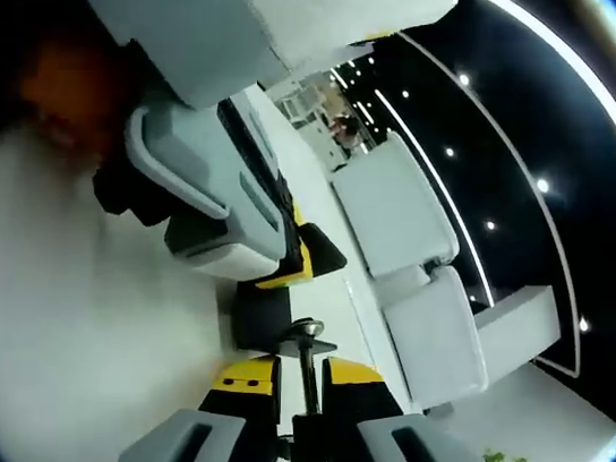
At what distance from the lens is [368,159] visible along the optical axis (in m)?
0.719

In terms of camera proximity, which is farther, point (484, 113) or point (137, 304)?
point (484, 113)

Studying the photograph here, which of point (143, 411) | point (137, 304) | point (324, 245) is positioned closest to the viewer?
point (143, 411)

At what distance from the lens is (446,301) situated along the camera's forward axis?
0.547 meters

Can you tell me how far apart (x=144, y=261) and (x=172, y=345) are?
1.45 inches

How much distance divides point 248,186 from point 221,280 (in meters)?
0.080

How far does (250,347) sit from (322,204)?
1.295 ft

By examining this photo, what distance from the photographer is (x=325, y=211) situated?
1.593ft

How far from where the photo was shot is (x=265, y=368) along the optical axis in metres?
0.087

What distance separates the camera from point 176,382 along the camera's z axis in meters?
0.068

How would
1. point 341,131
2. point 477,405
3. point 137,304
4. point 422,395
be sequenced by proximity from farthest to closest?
point 341,131
point 477,405
point 422,395
point 137,304

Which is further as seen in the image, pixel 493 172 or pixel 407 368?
pixel 493 172

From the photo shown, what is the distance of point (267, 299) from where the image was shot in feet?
0.393

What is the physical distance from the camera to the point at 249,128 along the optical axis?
0.256 ft

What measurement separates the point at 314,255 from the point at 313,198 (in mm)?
307

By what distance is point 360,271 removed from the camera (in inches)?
22.00

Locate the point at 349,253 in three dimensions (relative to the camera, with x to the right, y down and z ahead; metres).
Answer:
(0.091, 0.048, 0.521)

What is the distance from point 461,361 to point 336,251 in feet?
2.092

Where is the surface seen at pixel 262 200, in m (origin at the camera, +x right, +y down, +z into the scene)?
(-0.013, -0.009, 0.068)

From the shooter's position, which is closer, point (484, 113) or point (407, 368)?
point (407, 368)

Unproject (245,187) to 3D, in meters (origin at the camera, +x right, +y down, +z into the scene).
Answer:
(-0.017, -0.012, 0.062)

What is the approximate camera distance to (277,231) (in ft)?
0.251
